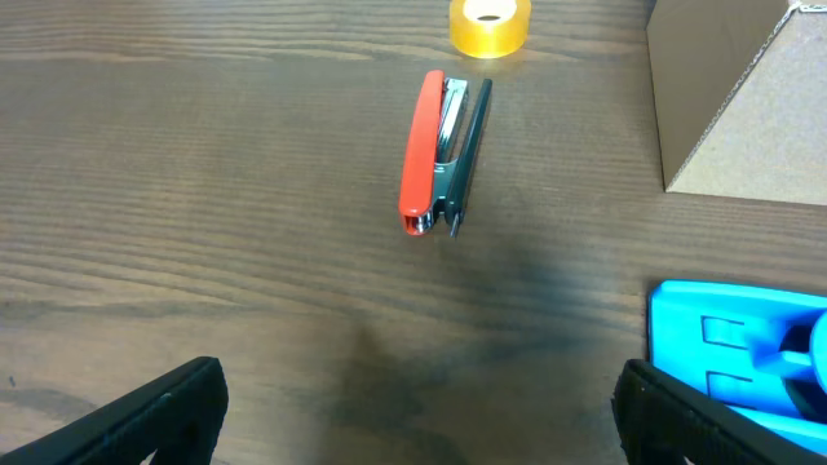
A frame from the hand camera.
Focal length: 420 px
alignment offset from the gripper's centerline to the yellow tape roll at (489, 21):
Right by 4 centimeters, up by 8 centimeters
the yellow tape roll at (489, 21) forward distance from tips along the tool axis:
22 centimeters
